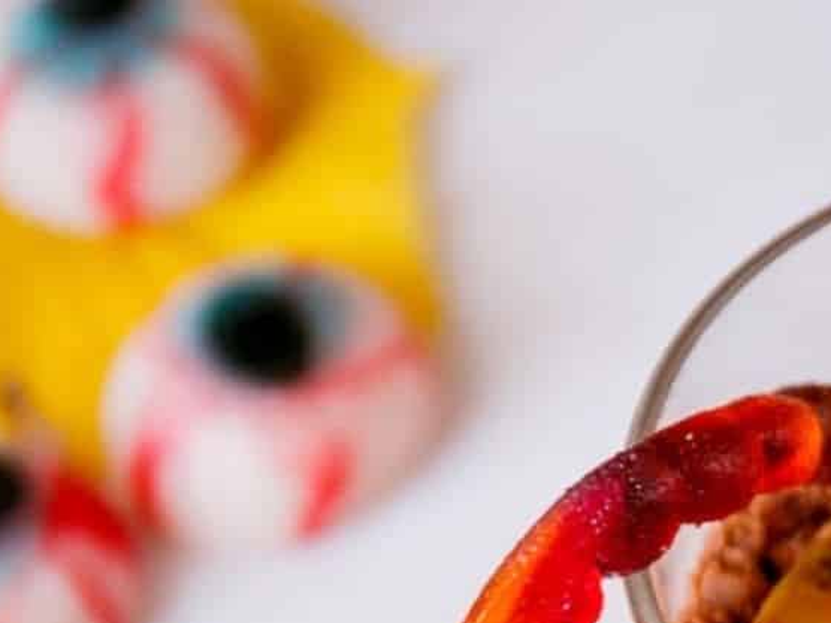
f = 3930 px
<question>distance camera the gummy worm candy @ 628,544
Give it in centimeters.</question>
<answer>35.3 cm.</answer>
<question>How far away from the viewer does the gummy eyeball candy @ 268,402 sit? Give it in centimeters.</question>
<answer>44.8 cm.</answer>
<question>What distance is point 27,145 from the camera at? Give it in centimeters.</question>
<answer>47.8 cm.</answer>
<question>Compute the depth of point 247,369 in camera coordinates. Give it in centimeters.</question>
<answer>44.9 cm.</answer>
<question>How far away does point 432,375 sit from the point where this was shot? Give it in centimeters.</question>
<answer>46.7 cm.</answer>
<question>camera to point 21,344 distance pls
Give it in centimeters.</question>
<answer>47.9 cm.</answer>
